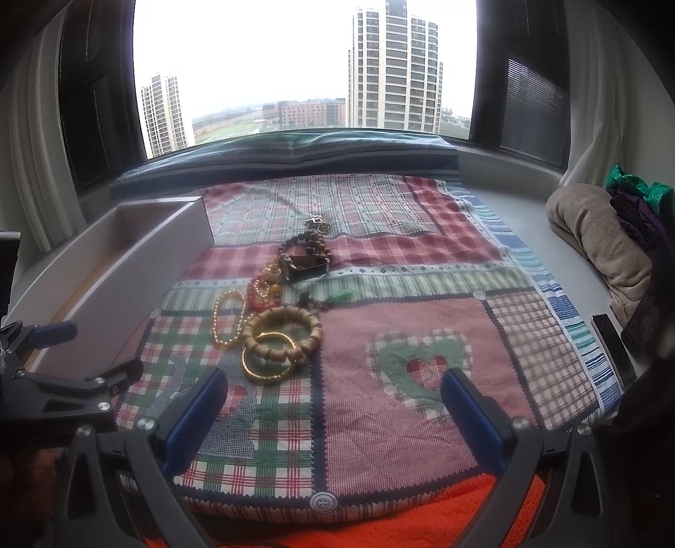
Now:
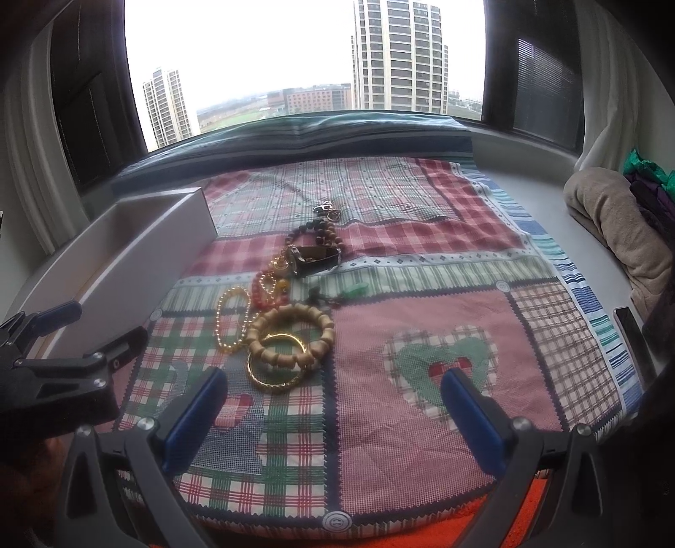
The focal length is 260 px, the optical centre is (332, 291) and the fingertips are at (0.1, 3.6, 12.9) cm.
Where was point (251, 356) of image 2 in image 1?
[246, 351]
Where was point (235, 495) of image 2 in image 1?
[228, 477]
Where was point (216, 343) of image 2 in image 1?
[213, 340]
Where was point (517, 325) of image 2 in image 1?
[492, 329]
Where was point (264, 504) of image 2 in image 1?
[256, 486]
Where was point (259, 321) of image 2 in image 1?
[254, 321]
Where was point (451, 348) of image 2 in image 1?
[428, 347]
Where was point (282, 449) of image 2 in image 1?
[273, 434]
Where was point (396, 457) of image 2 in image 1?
[377, 443]
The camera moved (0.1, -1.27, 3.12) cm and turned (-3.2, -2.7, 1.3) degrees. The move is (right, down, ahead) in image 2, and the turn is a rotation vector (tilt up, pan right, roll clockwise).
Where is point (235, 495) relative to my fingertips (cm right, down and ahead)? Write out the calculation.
Match in image 1: (228, 477)
Lens distortion: too large to triangulate
Depth: about 15.8 cm
Right of the camera: about -8.3 cm
Down from the camera: about 17.3 cm
Offset = (right, down, depth) - fingertips = (-8.3, 17.3, 15.8) - (0.1, 3.6, 12.9) = (-8.4, 13.7, 2.9) cm
Between the fingers? no
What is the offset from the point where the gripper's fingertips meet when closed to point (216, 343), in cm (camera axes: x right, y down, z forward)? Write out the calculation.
Match in image 1: (213, 340)
Lens distortion: small
Without the rotation = (213, 340) rotated by (3.2, 2.7, -1.3) degrees = (229, 327)
Shift in y = 327 - 343 = -16 px
Pixels from centre = 327 - 291 = 36 px
Depth = (focal length * move down - pixels from centre * move ahead) / shift = (260 * (-1.27) - 36 * 3.12) / (-16) = (-330.2 - 112.32) / (-16) = -442.52 / (-16) = 27.7 cm
Right of the camera: about -13.5 cm
Down from the camera: about 6.0 cm
Offset = (right, down, depth) - fingertips = (-13.5, 6.0, 27.7) - (0.1, 3.6, 12.9) = (-13.6, 2.4, 14.8) cm
Between the fingers? no
